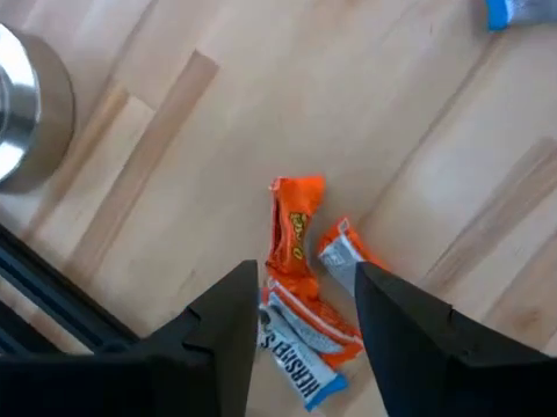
What is the depth value of point (373, 344), in inches?
Answer:
Roughly 3.6 inches from the viewpoint.
The orange-wrapped candy seen at (295, 220) — depth, in inches?
Answer:
The camera is 9.3 inches from the orange-wrapped candy seen at (295, 220).
Point (536, 75) is it farther from camera than point (49, 295)? True or false?
Answer:
false
The silver-and-blue bar seen at (298, 346) is how far from the camera, in inches?
Answer:
Approximately 9.9 inches.
